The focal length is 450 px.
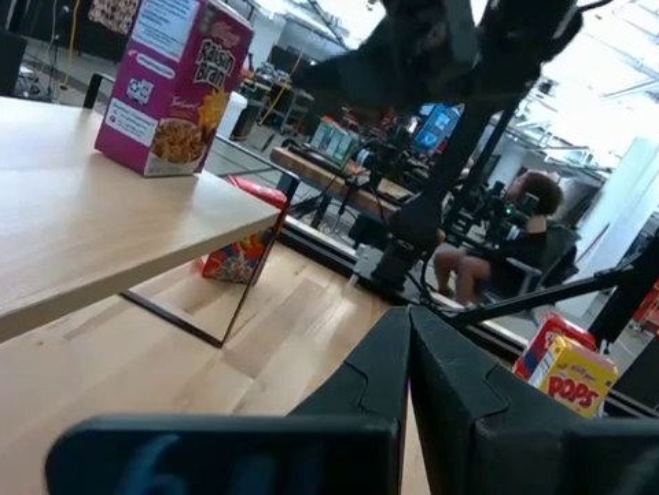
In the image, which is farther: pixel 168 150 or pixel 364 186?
pixel 364 186

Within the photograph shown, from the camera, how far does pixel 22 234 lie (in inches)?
7.62

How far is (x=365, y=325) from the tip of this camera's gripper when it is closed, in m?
0.534

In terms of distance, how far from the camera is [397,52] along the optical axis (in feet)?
1.016

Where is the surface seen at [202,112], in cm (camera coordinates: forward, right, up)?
(34.0, -9.3, 10.0)

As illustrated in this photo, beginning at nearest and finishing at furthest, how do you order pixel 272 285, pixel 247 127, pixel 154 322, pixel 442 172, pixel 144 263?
pixel 144 263
pixel 154 322
pixel 272 285
pixel 442 172
pixel 247 127

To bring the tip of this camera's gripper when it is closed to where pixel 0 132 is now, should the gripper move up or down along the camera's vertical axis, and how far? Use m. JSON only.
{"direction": "up", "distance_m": 0.088}

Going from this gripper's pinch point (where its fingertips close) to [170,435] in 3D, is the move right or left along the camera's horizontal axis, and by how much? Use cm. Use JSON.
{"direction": "left", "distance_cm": 3.3}

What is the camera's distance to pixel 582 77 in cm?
409.9

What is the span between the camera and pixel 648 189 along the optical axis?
3.953 metres

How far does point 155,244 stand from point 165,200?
0.070m

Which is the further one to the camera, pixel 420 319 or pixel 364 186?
pixel 364 186

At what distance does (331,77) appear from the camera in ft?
1.061

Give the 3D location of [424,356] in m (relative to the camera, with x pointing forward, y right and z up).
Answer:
(0.082, 0.018, -0.020)

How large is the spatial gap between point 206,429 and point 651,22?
5.125 meters

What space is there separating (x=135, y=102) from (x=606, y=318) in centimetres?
75.2

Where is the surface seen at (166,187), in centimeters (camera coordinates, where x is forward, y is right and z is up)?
(32.3, -11.3, 4.2)

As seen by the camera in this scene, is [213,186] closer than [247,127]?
Yes

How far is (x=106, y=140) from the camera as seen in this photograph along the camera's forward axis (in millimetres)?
328

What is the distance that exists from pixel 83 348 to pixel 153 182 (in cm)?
15.0

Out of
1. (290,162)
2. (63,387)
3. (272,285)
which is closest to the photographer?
(63,387)

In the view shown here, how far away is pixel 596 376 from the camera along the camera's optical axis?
19.73 inches

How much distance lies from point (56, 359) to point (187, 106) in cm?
20.8

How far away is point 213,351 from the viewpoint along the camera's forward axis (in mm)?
430

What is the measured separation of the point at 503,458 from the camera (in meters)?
0.050

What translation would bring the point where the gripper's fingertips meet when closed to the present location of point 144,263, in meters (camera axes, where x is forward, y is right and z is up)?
(0.110, -0.107, 0.013)

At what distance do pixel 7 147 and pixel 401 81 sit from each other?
0.802ft
